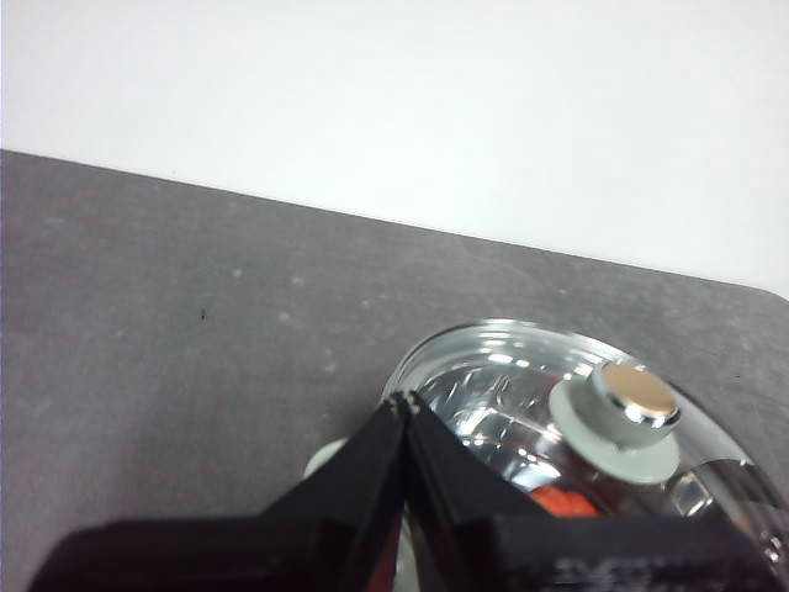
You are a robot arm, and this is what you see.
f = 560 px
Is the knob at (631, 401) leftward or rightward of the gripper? right
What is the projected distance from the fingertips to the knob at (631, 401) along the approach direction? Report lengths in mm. 130 mm
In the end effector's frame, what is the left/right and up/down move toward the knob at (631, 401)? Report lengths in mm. right 108 mm, down 70 mm
